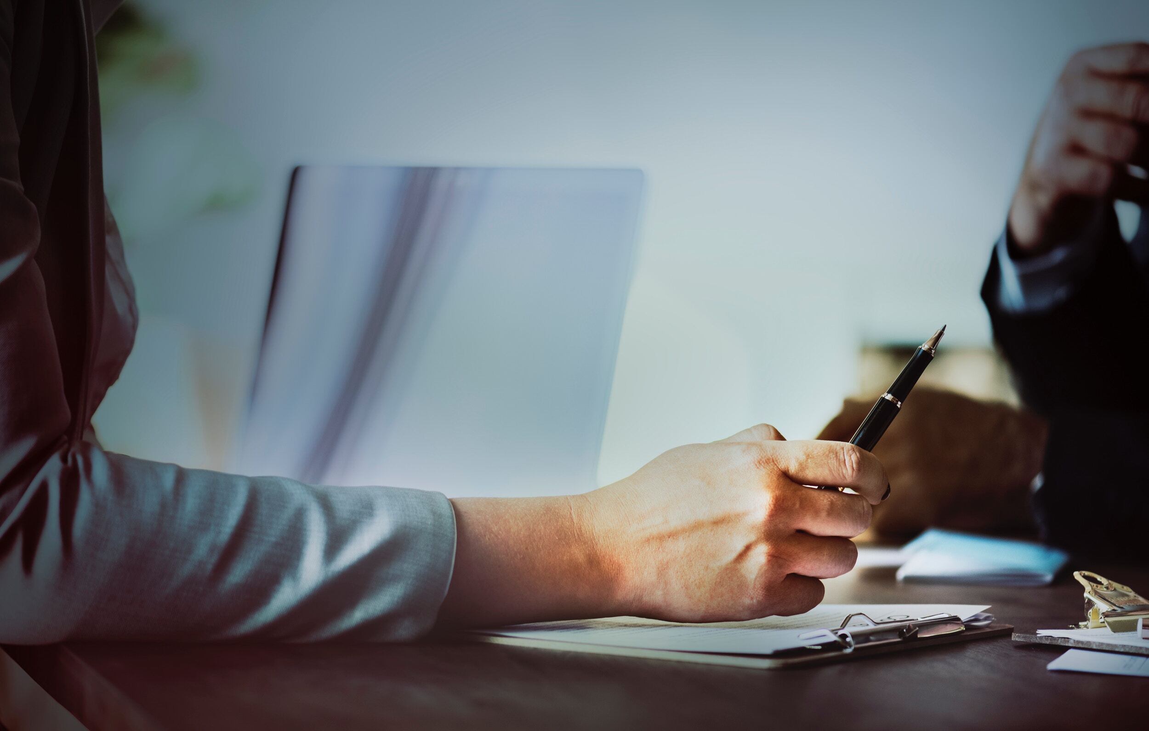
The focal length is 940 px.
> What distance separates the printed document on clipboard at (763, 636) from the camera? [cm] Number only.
38.5
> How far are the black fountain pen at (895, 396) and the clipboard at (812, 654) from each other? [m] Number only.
0.137
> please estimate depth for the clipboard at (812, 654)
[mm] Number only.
355
